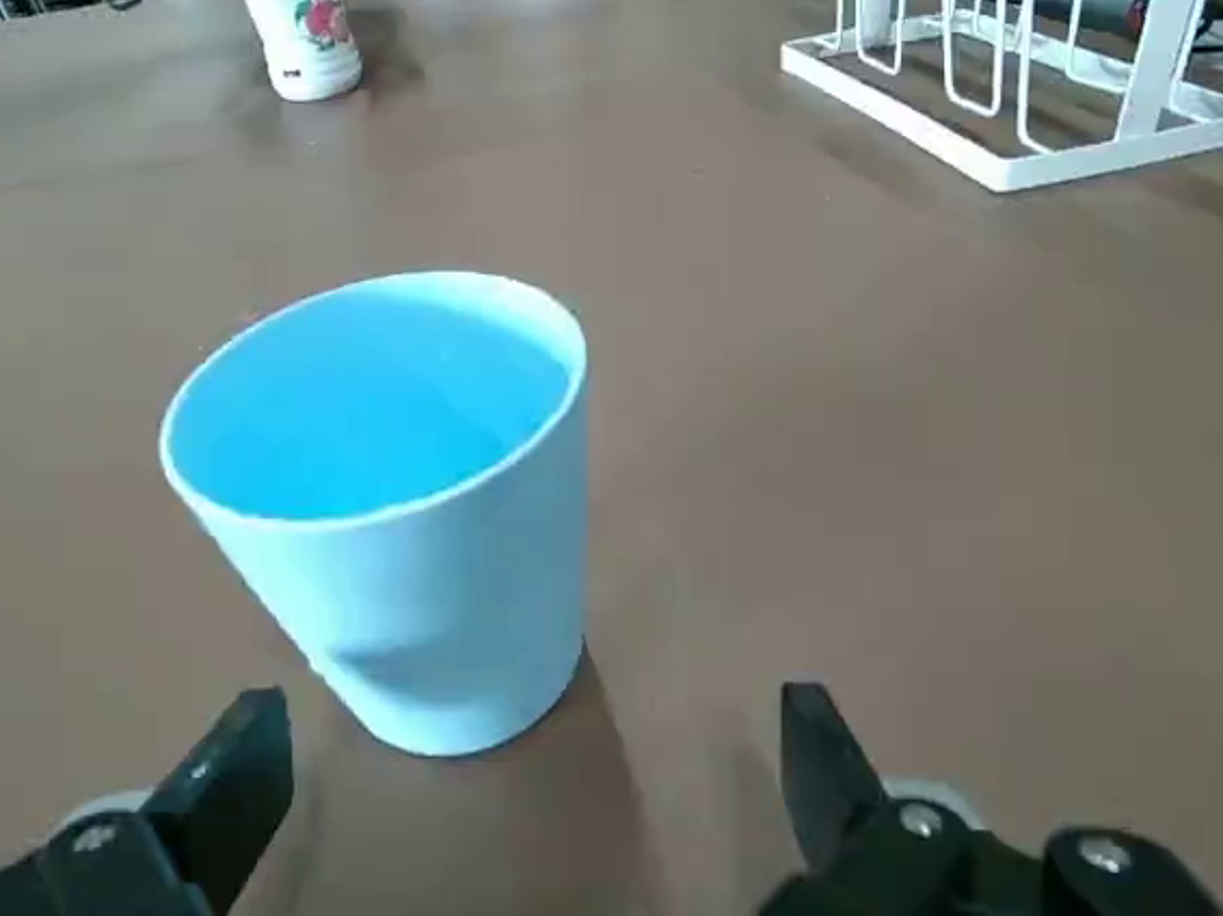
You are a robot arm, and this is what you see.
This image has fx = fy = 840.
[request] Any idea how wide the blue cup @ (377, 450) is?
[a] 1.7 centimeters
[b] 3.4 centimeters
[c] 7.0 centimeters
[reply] [c]
